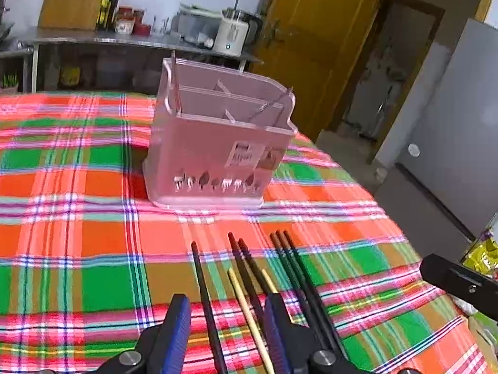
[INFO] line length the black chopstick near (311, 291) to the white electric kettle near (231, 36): 1349mm
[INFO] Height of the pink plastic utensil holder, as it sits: 122mm
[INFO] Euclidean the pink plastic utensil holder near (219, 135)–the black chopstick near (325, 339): 218mm
